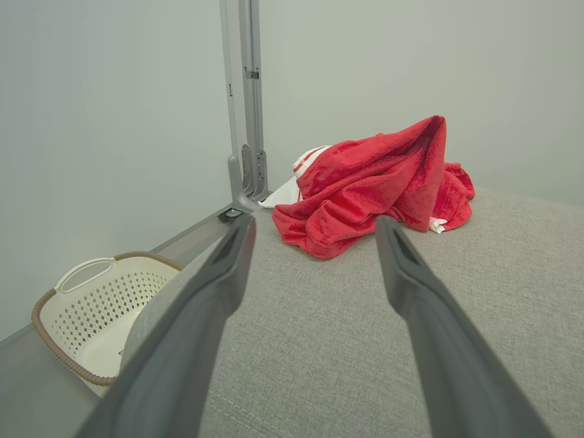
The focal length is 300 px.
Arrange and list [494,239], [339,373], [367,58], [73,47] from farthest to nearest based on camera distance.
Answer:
[367,58]
[73,47]
[494,239]
[339,373]

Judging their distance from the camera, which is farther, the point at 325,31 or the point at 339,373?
the point at 325,31

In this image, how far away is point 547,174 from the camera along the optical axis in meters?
0.649

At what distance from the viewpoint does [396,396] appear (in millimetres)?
201

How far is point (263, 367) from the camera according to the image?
0.225 metres

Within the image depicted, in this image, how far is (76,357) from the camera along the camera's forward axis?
1.882 feet

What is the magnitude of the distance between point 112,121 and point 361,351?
0.622 meters

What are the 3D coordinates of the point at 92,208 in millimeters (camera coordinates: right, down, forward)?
(-398, -20, 606)

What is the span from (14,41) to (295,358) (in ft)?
1.953

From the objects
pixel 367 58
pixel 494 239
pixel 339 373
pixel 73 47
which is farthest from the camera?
pixel 367 58

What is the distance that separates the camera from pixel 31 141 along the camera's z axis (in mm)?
490

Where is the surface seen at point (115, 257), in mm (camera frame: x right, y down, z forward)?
(-369, 79, 637)

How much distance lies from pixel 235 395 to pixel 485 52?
0.761 metres

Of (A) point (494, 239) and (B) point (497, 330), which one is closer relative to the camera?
(B) point (497, 330)

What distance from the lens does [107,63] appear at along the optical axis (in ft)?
1.815

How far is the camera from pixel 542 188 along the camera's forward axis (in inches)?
26.26

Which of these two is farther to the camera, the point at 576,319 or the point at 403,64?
the point at 403,64

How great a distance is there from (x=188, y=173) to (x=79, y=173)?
25.9 cm

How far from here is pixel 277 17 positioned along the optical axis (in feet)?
2.452

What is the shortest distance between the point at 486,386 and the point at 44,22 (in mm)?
677

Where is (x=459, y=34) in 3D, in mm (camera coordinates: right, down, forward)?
(357, -395, 597)

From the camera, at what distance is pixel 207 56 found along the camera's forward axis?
0.741m

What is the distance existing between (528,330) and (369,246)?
0.518 feet
